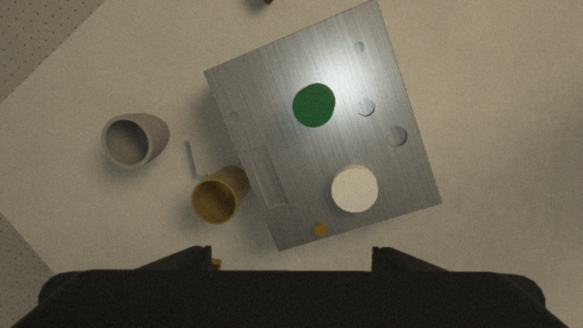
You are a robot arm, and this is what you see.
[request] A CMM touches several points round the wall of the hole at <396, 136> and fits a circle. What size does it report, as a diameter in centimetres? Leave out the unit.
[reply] 1.8
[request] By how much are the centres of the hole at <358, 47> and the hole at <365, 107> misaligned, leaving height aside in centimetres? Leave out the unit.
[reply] 4.9
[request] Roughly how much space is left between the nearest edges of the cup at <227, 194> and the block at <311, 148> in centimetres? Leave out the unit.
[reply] 2.0
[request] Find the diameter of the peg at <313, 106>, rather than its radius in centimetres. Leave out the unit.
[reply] 3.2
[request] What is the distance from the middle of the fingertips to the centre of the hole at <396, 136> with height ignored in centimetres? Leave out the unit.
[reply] 6.3
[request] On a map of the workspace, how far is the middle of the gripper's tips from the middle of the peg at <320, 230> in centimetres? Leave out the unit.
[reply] 7.8
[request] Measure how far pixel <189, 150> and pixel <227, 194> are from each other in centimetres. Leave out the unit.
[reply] 6.5
